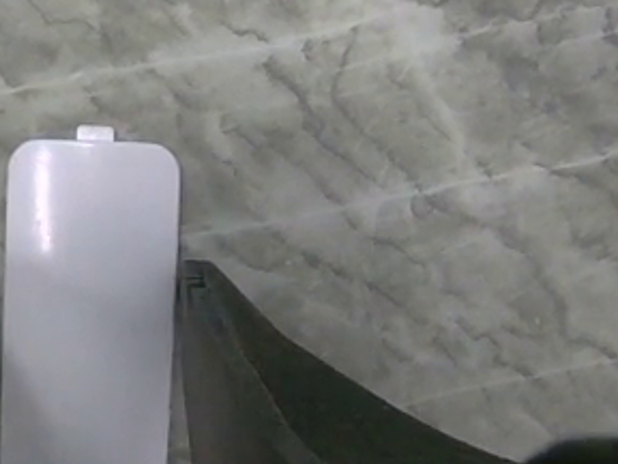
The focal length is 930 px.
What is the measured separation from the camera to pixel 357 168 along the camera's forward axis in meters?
0.155

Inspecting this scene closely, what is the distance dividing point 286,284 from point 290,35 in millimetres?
40

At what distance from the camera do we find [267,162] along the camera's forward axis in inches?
5.99

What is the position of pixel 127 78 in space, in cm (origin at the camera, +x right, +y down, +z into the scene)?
(-2.9, -2.4, 14.5)

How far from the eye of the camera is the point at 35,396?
0.488ft

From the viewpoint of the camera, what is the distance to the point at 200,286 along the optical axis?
0.129m

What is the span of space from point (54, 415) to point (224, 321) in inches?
2.04

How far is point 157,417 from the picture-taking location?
0.153 metres

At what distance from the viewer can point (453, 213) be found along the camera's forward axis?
0.160m

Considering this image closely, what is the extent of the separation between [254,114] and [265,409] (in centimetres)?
7.2

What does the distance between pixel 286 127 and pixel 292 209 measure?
0.013 meters

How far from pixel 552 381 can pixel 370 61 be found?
0.062 meters

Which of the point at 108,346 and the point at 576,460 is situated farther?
the point at 108,346

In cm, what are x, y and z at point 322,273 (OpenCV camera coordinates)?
(0.2, 0.7, 15.8)

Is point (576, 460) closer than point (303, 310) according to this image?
Yes

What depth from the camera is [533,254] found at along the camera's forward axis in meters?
0.164

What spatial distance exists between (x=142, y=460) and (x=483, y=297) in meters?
0.062

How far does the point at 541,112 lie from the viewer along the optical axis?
0.524ft

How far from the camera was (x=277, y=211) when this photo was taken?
15.4cm

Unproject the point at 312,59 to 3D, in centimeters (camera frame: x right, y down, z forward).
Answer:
(0.0, -2.7, 15.0)
